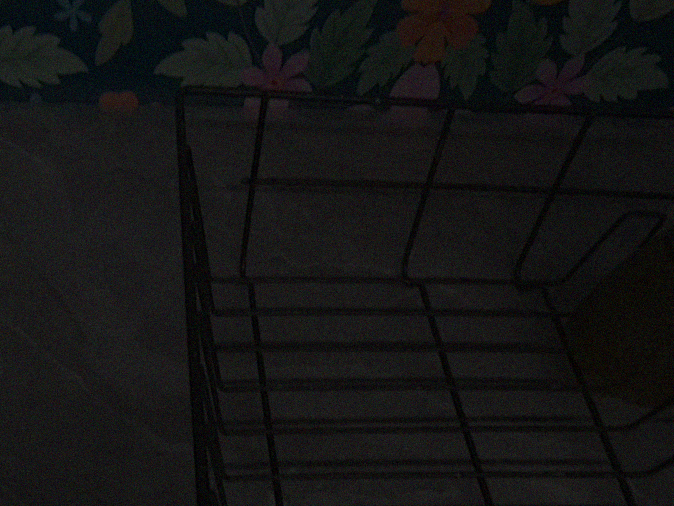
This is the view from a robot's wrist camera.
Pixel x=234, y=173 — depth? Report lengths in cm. 52.8 cm
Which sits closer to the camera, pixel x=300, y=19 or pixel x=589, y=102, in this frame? Pixel x=300, y=19
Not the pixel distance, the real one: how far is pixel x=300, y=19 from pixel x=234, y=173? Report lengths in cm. 13.2 cm
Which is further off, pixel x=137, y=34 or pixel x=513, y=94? Pixel x=513, y=94
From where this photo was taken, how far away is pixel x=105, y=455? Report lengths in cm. 35.6 cm
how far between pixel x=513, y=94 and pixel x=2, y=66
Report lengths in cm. 43.7 cm
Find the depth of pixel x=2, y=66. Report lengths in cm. 53.0 cm
